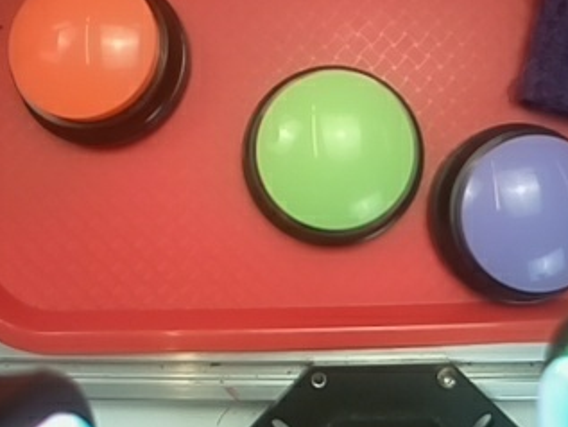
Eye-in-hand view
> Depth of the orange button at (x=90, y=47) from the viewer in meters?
roughly 0.265 m
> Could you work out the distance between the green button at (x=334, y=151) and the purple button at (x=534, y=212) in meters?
roughly 0.093 m
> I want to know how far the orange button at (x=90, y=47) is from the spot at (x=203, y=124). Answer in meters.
roughly 0.063 m
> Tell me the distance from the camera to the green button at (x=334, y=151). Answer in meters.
roughly 0.260 m
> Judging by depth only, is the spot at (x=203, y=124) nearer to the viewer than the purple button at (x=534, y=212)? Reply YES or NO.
NO
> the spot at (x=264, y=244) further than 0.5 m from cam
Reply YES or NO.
NO
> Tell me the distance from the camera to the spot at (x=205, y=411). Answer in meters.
roughly 0.288 m
